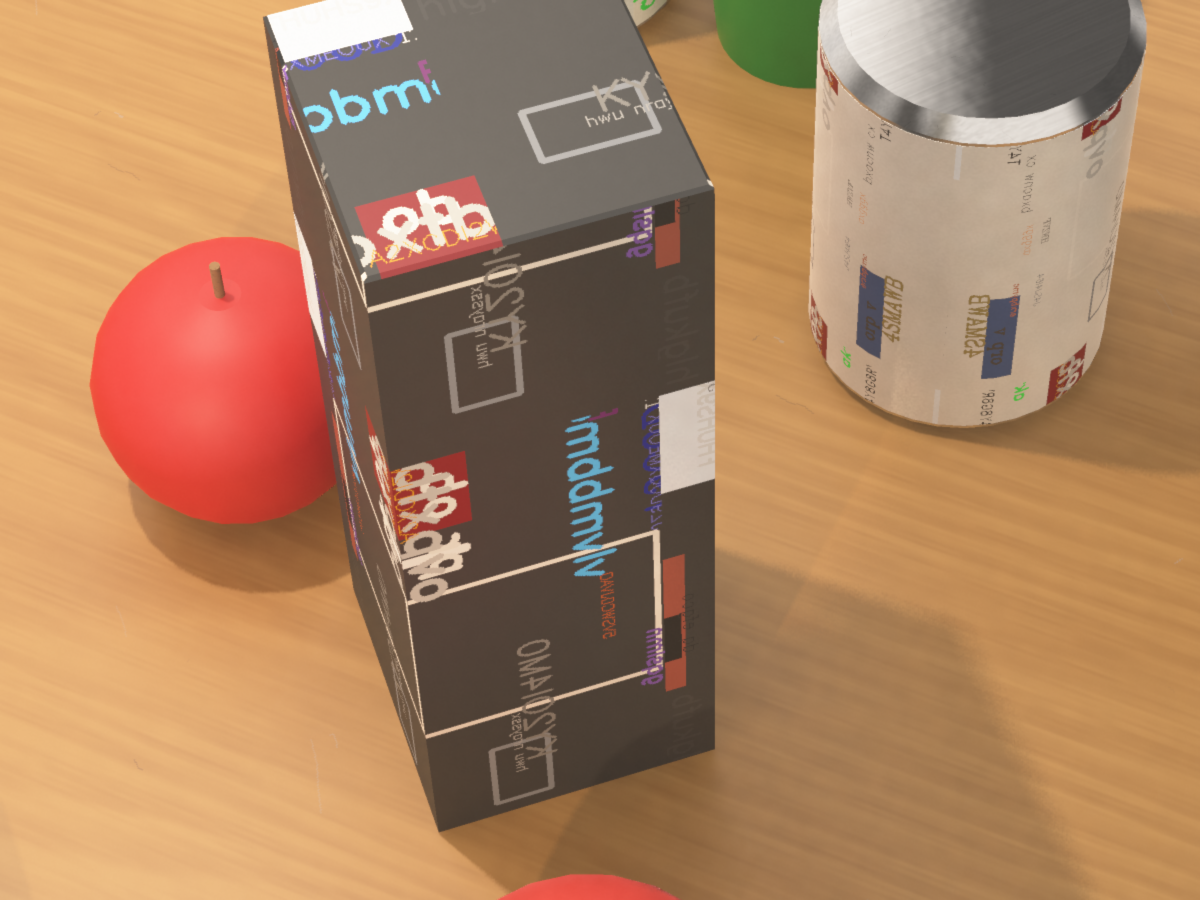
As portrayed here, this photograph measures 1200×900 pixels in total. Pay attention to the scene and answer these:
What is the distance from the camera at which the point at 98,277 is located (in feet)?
2.710

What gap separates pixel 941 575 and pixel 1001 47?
0.424 ft

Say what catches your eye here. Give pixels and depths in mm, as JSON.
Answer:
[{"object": "box", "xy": [512, 380], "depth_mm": 604}]

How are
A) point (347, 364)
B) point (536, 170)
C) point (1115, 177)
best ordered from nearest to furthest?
point (536, 170)
point (347, 364)
point (1115, 177)

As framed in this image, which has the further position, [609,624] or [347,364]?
[609,624]

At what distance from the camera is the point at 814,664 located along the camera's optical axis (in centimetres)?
74.7

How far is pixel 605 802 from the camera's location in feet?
2.383

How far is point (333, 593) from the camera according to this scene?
76.4 cm

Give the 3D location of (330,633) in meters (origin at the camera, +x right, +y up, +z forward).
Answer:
(-0.064, -0.043, 0.757)

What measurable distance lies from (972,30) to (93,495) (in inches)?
9.54

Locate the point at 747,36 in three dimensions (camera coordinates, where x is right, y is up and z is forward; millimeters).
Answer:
(39, 110, 850)

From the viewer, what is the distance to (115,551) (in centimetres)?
77.3

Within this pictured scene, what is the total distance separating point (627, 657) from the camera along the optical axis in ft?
2.268

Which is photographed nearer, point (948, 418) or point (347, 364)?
point (347, 364)

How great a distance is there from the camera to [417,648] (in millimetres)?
663

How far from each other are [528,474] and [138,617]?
16.7 centimetres

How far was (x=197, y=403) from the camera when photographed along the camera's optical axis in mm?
730

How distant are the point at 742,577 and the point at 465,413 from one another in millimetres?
171
